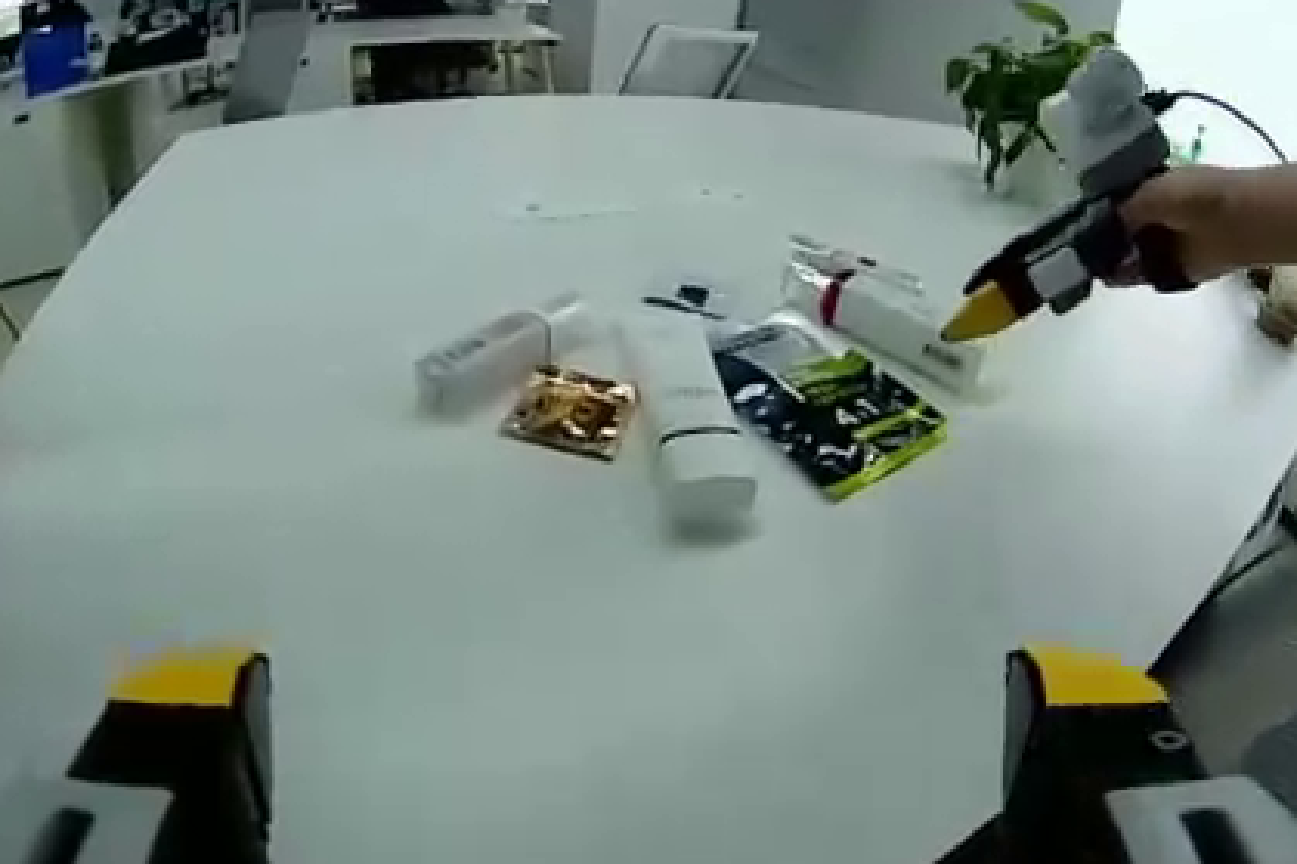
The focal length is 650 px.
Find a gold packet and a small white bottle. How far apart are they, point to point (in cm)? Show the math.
Gold packet: pixel (574, 413), depth ≈ 36.2 cm
Small white bottle: pixel (704, 475), depth ≈ 29.3 cm
Gap across the image ≈ 7.0 cm
Depth gap = 36.2 − 29.3 = 6.9 cm
Straight-line distance = √(gap across the image² + depth gap²) = √(7.0² + 6.9²) = 9.8 cm
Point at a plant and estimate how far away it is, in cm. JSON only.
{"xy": [1001, 82], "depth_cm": 87.1}
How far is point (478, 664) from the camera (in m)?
0.23
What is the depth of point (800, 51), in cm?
330.1
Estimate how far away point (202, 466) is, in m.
0.29
